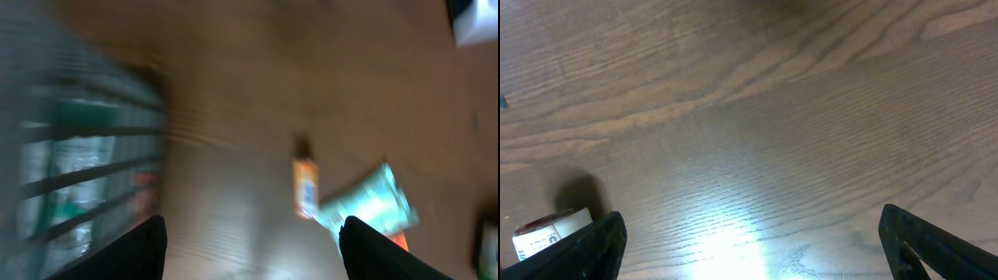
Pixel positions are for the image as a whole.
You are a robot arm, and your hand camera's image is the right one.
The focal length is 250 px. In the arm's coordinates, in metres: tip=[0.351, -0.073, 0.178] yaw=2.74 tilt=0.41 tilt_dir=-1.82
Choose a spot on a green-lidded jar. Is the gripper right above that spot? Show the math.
Green-lidded jar: pixel (547, 232)
Where the gripper would land: (759, 167)
Offset right in the picture ≈ -0.199 m
Offset up in the picture ≈ -0.056 m
Picture right, in the arm's axes = (cos(yaw), sin(yaw)) = (cos(2.74), sin(2.74)) = (-0.920, 0.391)
Picture up, in the arm's axes = (-sin(yaw), cos(yaw)) = (-0.391, -0.920)
Move = offset right × picture right + offset up × picture up = -0.199 × (-0.920, 0.391) + (-0.056) × (-0.391, -0.920) = (0.205, -0.026) m
New position = tip + move = (0.351, -0.073) + (0.205, -0.026) = (0.556, -0.099) m
Length of the move = √(0.205² + (-0.026)²) = 0.207 m
Lined up (within 0.02 m)? 0.207 ≥ 0.02, so no
